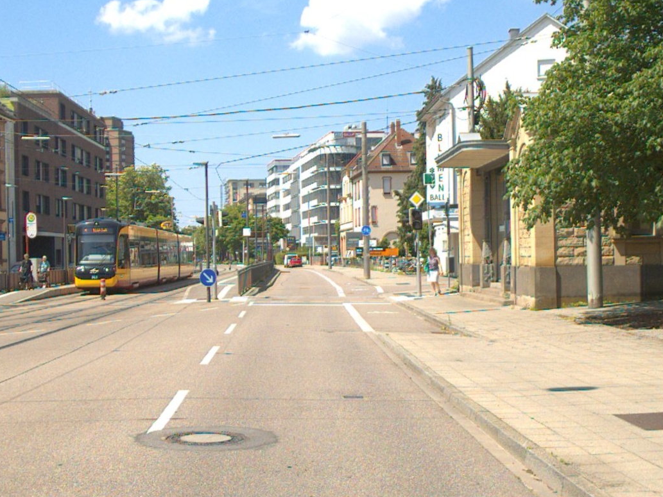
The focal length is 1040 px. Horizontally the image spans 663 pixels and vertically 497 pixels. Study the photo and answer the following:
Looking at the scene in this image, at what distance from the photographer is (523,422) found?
9290mm

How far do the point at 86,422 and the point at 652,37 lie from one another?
14.3m

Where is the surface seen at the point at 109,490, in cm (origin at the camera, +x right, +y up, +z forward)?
(-154, -161, 716)

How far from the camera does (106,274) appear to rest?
1657 inches

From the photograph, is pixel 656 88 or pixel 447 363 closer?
pixel 447 363

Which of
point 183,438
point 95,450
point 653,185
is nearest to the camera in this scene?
point 95,450

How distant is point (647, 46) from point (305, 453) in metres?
13.8

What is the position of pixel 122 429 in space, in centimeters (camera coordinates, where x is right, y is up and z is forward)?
(-191, -158, 941)

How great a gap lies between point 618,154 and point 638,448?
1311cm

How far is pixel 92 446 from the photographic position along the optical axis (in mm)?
8602

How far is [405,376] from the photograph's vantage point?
542 inches

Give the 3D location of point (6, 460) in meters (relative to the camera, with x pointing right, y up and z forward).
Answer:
(-2.54, -1.58, 8.00)

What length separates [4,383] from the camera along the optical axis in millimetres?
13534

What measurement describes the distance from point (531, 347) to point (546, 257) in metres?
9.80

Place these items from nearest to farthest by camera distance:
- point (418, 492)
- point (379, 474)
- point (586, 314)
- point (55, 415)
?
point (418, 492) → point (379, 474) → point (55, 415) → point (586, 314)

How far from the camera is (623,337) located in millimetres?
17339

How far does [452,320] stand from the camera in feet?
80.8

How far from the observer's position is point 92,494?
694cm

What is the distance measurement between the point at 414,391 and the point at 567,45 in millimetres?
11173

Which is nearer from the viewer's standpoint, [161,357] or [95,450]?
[95,450]

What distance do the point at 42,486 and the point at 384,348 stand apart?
1106 centimetres

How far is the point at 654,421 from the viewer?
903 cm

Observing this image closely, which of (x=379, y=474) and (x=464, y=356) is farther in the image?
(x=464, y=356)
